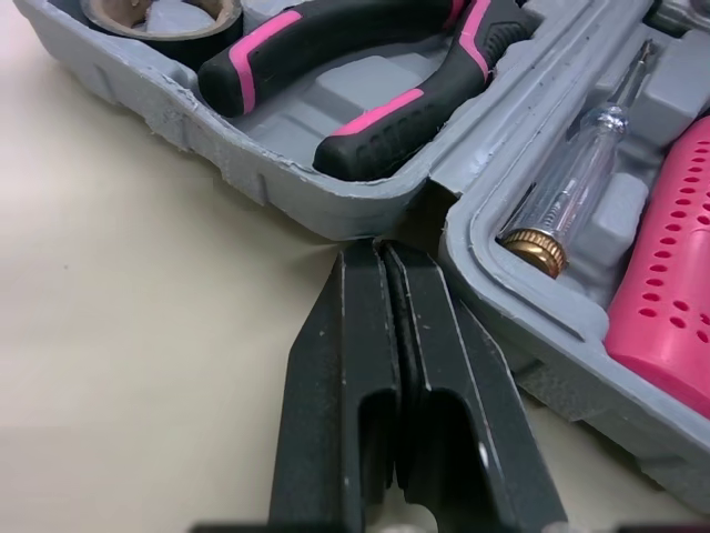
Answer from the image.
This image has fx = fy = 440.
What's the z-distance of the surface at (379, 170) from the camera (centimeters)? 8.9 cm
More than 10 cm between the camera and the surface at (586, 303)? No
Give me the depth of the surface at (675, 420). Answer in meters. 0.065 m
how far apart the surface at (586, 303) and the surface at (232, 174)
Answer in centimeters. 7.4 cm
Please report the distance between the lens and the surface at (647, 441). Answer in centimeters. 7.1 cm
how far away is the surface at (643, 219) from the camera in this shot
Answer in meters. 0.108 m
